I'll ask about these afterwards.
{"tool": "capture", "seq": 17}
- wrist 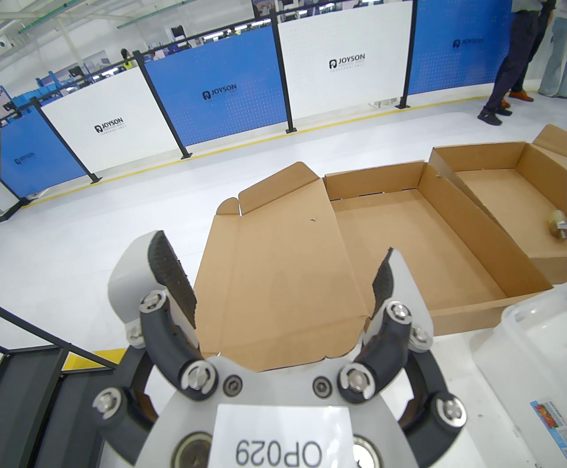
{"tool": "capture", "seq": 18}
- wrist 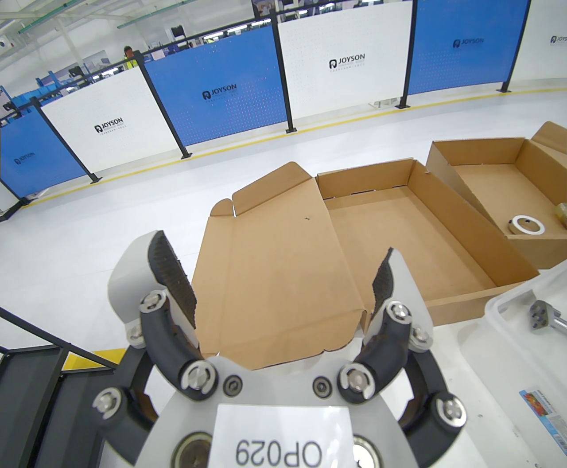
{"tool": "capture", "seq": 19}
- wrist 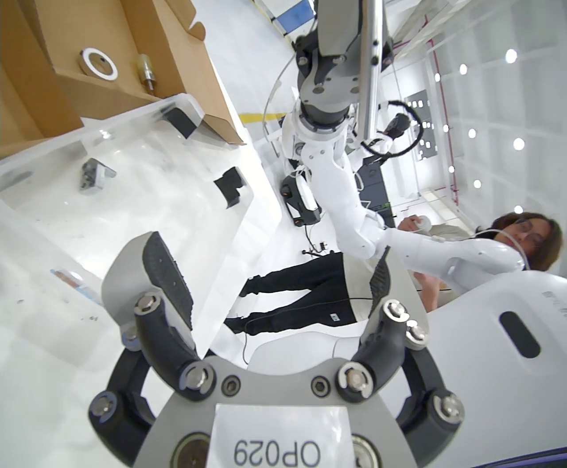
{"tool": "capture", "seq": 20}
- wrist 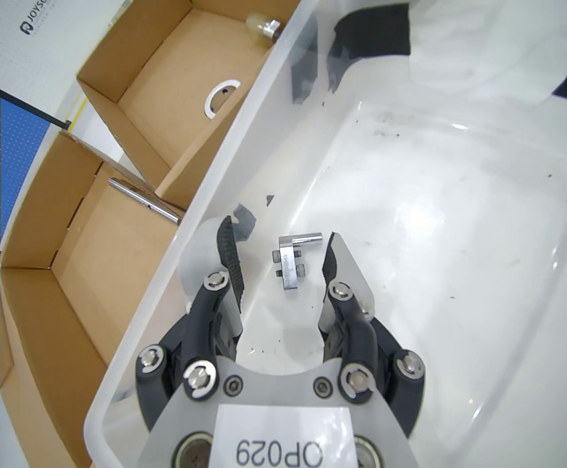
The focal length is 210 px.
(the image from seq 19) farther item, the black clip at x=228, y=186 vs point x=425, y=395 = black clip at x=228, y=186
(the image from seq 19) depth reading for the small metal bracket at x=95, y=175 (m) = 0.24
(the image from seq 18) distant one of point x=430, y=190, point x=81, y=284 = point x=81, y=284
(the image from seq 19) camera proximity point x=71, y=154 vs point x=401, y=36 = point x=71, y=154
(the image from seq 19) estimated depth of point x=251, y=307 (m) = 1.68
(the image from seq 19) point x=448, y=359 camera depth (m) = 0.27
